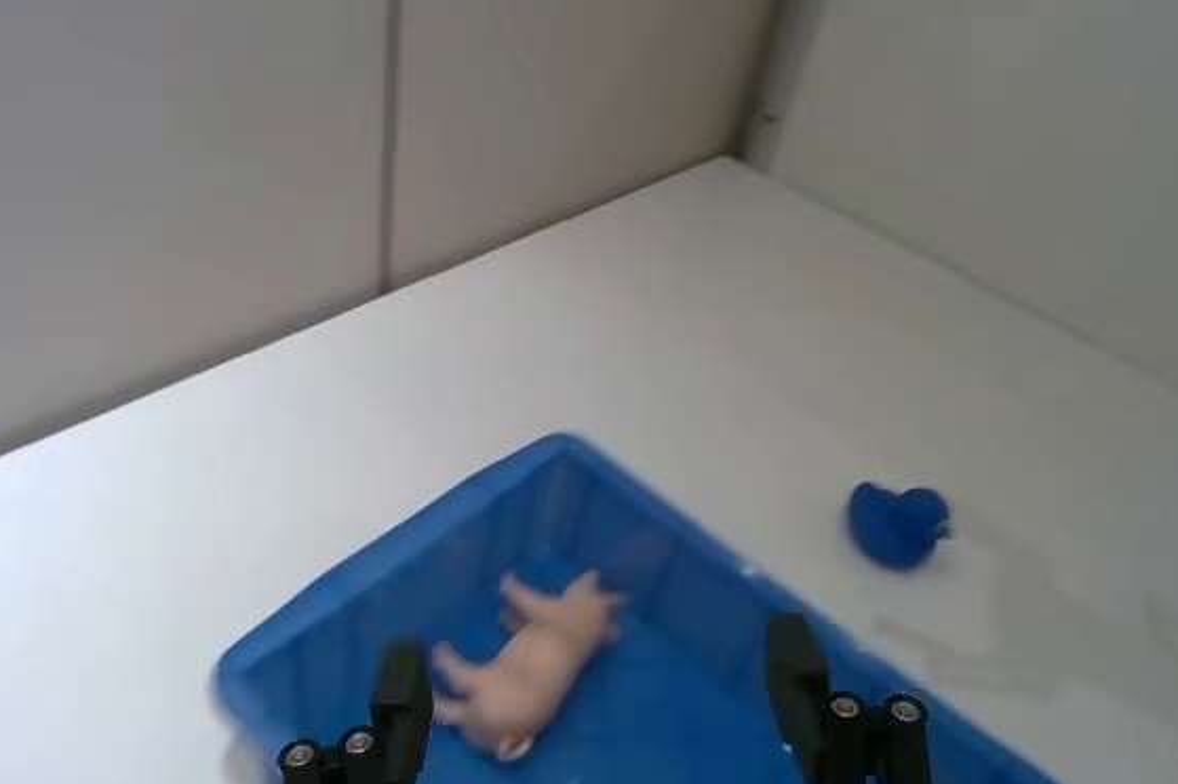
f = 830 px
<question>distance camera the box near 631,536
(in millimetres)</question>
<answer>It's 357 millimetres away.</answer>
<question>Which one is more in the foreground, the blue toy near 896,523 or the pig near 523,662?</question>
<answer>It looks like the pig is nearer.</answer>
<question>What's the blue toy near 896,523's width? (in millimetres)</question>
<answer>49 millimetres or so.</answer>
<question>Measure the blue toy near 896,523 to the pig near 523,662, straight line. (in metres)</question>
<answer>Straight line: 0.217 metres.</answer>
